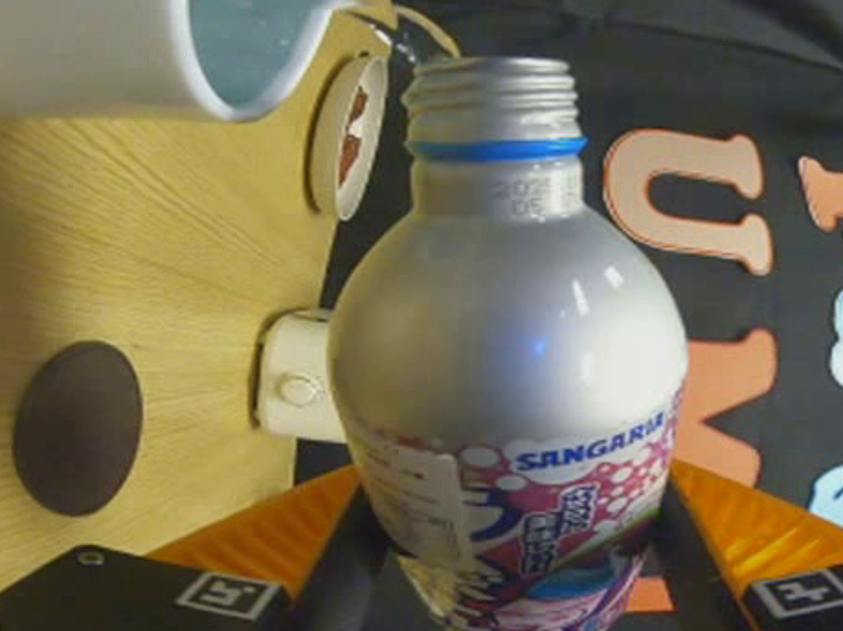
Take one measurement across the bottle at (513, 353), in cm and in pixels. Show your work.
Real size ≈ 6.2 cm
Endpoints: (331, 324), (682, 380)
Size in pixels = √((682 - 331)² + (380 - 324)²) = 355 px
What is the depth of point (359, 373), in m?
0.095
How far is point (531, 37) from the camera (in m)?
0.952
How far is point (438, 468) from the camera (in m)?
0.092
